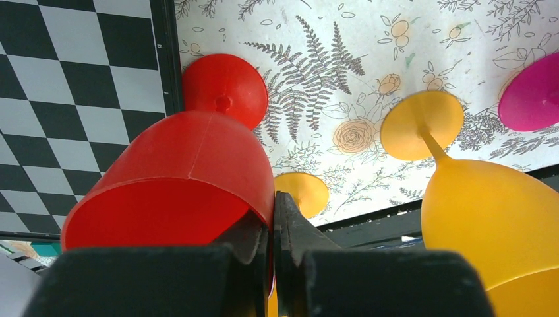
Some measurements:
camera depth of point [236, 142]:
0.12 m
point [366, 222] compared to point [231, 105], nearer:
point [231, 105]
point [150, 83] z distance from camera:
0.22 m
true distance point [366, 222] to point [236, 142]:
0.28 m
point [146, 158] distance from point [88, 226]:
0.04 m
